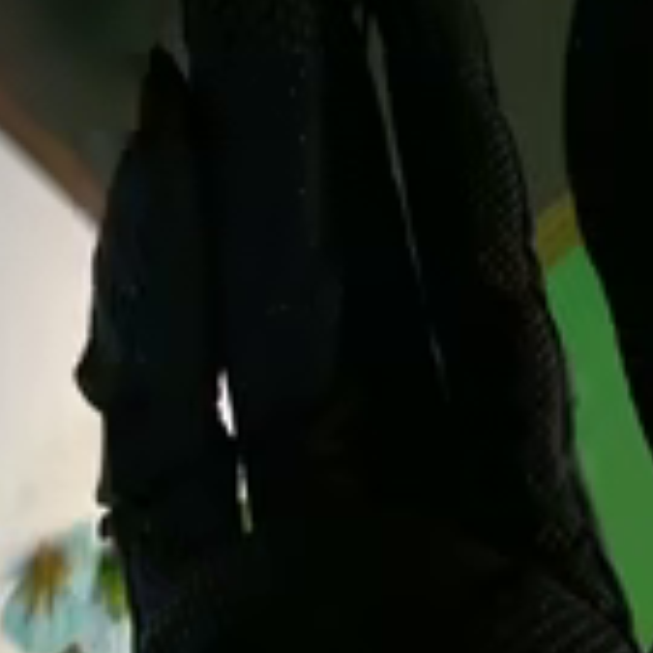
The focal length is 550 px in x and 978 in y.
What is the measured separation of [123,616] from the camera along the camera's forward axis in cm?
34.1

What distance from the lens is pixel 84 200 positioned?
0.485 feet

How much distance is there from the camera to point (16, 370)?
7.26 inches

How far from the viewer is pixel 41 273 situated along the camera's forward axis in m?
0.16

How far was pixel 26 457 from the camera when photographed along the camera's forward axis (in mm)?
225

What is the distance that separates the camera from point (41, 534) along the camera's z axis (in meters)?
0.28

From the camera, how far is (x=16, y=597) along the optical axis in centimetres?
29.4

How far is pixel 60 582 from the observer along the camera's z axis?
0.29 metres

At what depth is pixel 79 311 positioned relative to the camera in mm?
180
